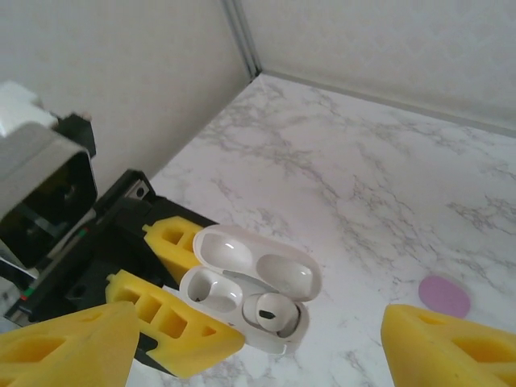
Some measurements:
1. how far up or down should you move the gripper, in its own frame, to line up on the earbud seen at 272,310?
down 2.8 centimeters
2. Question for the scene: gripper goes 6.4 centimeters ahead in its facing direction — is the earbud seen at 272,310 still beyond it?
no
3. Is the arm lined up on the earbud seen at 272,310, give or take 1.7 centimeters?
no
